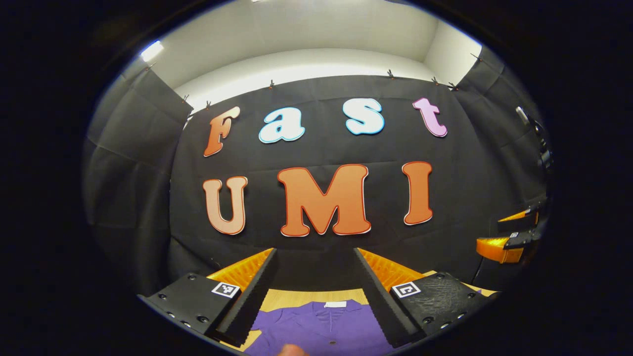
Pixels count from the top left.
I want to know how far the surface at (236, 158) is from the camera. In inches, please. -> 31.1
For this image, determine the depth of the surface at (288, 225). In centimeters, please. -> 68.1
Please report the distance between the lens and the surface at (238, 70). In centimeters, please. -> 101.0
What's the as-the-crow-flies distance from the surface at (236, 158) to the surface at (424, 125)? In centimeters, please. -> 103.8
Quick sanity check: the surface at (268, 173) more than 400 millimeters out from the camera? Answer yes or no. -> yes
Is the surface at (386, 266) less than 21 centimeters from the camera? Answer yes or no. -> yes
